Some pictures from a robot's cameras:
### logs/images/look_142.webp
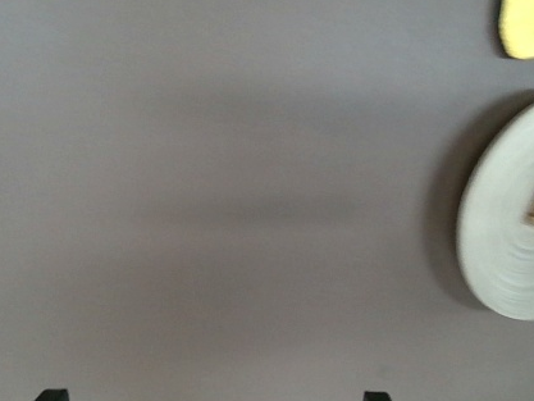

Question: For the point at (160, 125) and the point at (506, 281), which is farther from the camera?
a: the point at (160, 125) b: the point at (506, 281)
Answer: b

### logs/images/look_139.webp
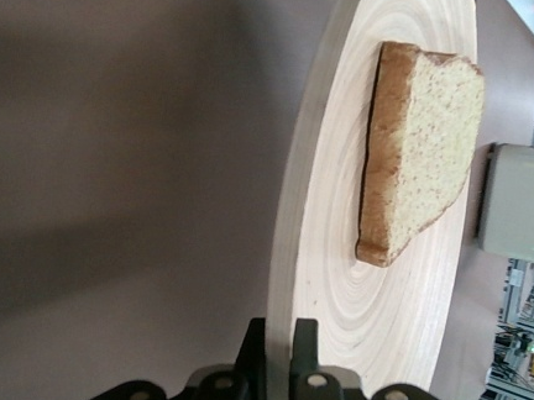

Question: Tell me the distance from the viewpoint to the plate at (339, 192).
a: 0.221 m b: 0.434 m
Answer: a

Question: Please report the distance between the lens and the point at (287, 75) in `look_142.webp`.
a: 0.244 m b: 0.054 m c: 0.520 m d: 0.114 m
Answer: c

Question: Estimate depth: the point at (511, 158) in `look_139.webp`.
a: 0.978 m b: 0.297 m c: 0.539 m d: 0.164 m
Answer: a

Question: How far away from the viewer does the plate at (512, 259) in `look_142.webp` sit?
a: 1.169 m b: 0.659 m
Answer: b

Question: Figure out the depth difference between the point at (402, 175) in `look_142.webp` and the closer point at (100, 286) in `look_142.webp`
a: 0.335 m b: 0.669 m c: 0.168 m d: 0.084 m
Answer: d

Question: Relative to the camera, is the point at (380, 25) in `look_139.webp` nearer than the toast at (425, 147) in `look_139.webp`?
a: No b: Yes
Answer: b

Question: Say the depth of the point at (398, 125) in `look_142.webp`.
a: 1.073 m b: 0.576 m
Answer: b

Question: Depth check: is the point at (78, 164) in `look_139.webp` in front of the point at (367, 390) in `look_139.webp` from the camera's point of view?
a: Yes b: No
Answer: a

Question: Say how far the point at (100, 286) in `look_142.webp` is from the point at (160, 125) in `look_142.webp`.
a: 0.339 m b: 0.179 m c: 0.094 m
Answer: b

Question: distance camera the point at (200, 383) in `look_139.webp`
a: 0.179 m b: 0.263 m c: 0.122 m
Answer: c

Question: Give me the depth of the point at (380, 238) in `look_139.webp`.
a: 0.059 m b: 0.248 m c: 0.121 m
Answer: b

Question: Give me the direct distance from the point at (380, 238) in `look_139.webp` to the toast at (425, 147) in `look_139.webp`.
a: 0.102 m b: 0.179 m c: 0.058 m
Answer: c

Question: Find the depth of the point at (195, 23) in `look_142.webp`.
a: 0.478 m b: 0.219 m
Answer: a

